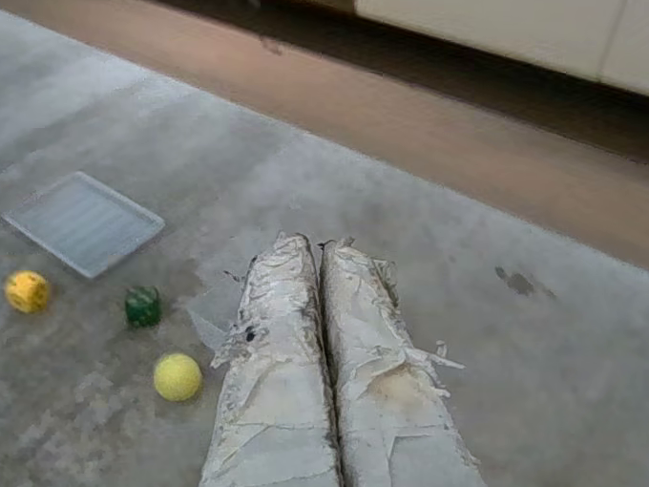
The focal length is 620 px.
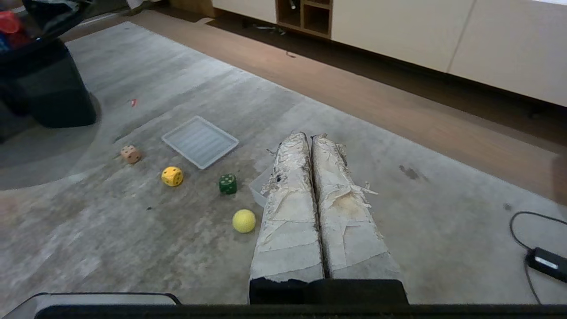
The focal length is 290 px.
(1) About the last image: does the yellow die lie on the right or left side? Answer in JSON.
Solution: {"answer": "left"}
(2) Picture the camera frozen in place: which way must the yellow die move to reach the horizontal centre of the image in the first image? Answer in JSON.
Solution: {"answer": "right"}
